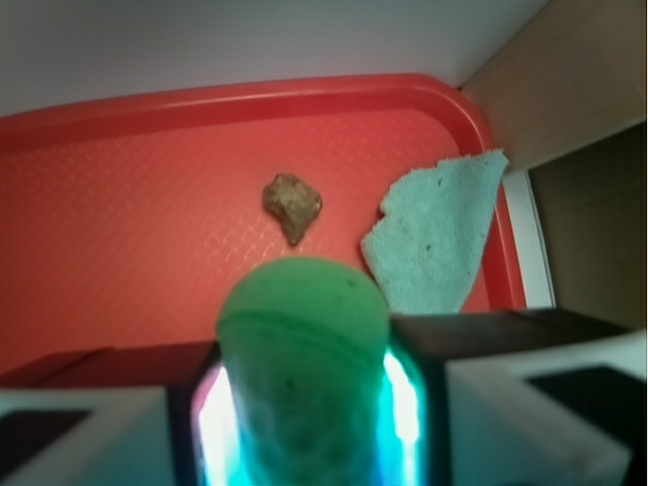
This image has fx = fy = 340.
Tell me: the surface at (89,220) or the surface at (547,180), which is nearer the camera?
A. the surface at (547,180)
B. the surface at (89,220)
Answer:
B. the surface at (89,220)
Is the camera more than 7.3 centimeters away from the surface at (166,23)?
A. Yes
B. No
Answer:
A. Yes
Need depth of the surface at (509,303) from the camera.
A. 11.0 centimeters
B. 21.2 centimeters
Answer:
B. 21.2 centimeters
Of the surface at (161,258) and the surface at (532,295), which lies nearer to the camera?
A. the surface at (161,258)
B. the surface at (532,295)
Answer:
A. the surface at (161,258)
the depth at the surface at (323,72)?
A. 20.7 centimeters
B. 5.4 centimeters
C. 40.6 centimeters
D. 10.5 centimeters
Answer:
A. 20.7 centimeters
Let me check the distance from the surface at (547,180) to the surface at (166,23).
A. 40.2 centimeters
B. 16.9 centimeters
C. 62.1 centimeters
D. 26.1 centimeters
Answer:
D. 26.1 centimeters
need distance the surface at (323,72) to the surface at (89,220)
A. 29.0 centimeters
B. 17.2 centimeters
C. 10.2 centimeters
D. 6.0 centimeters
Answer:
B. 17.2 centimeters
